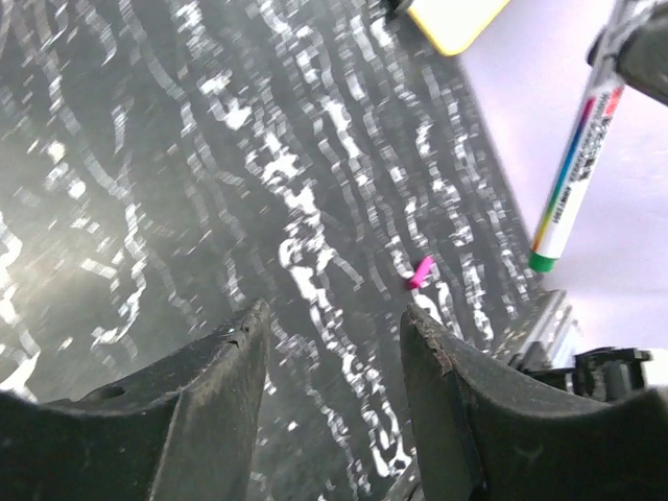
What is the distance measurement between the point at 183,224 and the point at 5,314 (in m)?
0.107

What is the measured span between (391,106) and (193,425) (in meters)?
0.500

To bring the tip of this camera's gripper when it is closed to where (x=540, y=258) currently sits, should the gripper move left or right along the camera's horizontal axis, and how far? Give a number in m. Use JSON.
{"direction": "right", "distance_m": 0.075}

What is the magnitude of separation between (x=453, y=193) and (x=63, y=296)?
0.473 meters

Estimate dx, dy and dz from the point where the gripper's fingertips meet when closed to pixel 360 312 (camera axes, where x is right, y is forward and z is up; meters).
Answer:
(0.023, 0.238, -0.034)

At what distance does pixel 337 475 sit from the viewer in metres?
0.321

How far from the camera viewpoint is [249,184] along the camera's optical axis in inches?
13.17

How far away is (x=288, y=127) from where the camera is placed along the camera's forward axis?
0.383 m

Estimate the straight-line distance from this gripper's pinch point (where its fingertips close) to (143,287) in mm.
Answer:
151

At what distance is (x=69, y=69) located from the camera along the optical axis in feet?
0.846

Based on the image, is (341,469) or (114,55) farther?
(341,469)

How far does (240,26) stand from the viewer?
374mm

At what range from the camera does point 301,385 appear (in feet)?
1.044

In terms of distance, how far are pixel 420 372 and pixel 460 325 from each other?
1.361 ft

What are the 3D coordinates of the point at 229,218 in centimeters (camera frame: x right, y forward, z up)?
(-7.2, 31.2, 2.2)

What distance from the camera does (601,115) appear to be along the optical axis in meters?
0.132

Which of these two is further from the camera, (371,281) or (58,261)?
(371,281)

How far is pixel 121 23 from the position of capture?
0.957ft

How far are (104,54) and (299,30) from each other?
0.687ft

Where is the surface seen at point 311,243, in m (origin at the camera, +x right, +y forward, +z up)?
(-0.018, 0.365, 0.005)

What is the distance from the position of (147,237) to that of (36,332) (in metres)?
0.077

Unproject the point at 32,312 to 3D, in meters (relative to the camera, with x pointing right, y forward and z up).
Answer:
(-0.143, 0.213, -0.029)

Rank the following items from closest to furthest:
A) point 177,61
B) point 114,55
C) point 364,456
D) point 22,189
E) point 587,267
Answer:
point 22,189, point 114,55, point 177,61, point 364,456, point 587,267

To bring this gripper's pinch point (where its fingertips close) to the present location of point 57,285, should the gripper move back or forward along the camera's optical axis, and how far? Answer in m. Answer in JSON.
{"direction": "forward", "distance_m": 0.075}

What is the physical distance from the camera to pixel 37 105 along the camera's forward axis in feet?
0.787

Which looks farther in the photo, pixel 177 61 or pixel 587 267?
pixel 587 267

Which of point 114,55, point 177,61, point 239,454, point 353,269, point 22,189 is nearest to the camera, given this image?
point 239,454
